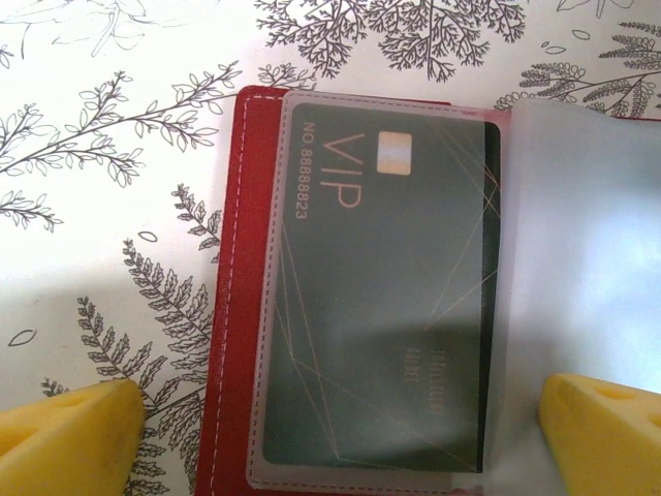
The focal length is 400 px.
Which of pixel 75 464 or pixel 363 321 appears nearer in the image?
pixel 75 464

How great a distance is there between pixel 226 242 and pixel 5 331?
0.198 feet

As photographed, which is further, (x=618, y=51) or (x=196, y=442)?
(x=618, y=51)

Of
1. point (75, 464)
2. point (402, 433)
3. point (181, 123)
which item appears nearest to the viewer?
point (75, 464)

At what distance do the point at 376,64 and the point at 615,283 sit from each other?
8.7cm

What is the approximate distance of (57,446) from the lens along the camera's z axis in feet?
0.22

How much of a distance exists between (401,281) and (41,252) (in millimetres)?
93

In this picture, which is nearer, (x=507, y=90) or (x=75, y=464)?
(x=75, y=464)

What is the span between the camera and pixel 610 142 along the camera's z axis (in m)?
0.10

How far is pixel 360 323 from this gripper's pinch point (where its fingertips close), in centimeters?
1.7

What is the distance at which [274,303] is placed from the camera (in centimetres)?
9.6

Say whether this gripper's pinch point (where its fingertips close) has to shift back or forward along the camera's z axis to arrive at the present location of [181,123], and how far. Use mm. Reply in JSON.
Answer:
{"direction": "forward", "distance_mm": 19}

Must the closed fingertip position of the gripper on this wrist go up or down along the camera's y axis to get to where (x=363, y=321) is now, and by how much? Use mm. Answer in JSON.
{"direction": "up", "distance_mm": 17}

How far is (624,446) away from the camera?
68 mm

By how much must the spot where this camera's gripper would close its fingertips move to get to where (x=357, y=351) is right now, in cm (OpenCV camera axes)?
(0.4, -1.0, 0.1)

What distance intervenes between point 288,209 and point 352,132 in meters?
0.03

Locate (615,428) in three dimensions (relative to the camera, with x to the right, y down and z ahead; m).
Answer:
(0.050, 0.032, 0.070)

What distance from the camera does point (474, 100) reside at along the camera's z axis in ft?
0.38

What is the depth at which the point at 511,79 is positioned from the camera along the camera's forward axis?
0.12m

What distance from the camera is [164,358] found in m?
0.10

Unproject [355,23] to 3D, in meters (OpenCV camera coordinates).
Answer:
(0.007, -0.068, 0.121)

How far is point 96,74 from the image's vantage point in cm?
11.6

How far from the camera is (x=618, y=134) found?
105mm

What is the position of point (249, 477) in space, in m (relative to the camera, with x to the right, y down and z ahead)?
(-0.019, 0.051, 0.088)

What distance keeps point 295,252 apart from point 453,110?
0.06 meters

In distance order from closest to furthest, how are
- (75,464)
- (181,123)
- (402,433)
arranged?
(75,464), (402,433), (181,123)

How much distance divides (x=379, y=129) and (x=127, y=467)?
9.9cm
